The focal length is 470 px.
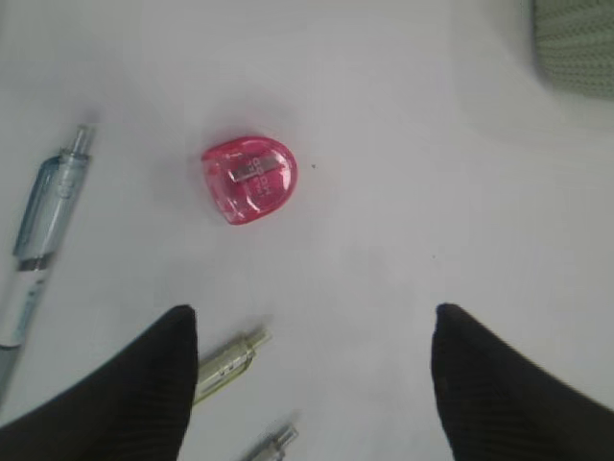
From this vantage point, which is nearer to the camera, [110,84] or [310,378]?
[110,84]

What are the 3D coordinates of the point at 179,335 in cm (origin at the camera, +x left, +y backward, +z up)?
(2.8, -10.3, -2.6)

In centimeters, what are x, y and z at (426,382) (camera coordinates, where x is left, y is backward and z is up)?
(-7.2, -29.0, -10.2)

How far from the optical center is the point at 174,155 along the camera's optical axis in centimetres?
21.4

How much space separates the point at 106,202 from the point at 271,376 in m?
0.122

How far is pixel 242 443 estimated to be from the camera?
0.250 m

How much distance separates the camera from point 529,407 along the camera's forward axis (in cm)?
7.5

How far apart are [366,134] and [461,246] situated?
93mm

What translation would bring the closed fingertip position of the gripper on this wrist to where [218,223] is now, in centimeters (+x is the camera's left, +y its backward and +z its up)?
(4.5, -10.6, 2.8)

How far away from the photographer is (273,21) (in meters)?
0.221

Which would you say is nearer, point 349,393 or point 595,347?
point 349,393

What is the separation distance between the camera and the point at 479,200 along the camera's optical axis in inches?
11.07

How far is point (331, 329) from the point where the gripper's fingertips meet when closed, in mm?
142

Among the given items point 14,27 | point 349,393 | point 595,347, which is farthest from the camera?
point 595,347

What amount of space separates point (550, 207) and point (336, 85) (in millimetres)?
166

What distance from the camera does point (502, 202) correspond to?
0.288 meters

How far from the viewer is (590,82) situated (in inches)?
9.77

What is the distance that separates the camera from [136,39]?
0.661ft

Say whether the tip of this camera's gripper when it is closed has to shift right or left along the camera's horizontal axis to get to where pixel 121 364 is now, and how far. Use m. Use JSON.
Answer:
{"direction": "left", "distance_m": 0.037}

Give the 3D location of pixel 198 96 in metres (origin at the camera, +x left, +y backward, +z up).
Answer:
(0.050, -0.214, 0.054)

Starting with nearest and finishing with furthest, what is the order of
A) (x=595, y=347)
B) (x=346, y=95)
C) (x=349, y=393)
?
(x=346, y=95), (x=349, y=393), (x=595, y=347)

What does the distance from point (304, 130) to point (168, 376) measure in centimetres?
15.9

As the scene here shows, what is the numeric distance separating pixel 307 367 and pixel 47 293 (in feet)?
0.435

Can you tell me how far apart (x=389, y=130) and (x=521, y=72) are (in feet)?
0.303

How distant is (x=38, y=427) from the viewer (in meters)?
0.069

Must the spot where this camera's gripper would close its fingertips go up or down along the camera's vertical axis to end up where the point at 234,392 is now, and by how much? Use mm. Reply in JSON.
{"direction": "down", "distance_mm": 59}
